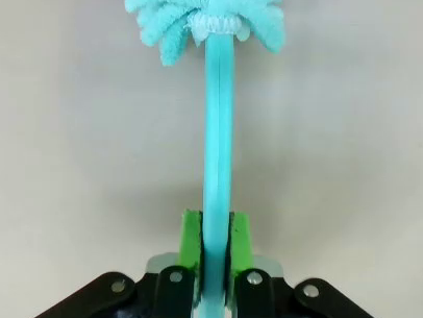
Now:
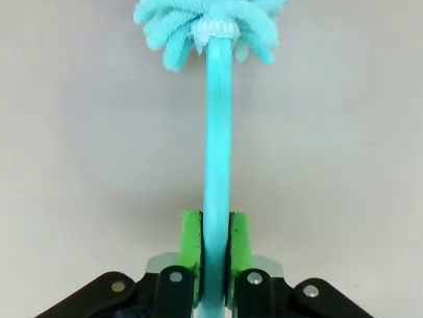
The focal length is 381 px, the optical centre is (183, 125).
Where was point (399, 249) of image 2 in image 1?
out of view
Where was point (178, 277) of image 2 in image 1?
on the gripper
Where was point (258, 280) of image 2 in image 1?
on the gripper
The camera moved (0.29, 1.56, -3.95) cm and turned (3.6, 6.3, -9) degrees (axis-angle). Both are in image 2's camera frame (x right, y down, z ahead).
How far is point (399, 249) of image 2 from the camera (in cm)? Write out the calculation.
Match in image 1: out of view, so can't triangulate
Depth by eye ≈ 23.8 cm
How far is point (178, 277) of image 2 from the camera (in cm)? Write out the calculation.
Match in image 1: it moves with the camera, so can't triangulate
Depth by eye ≈ 9.9 cm
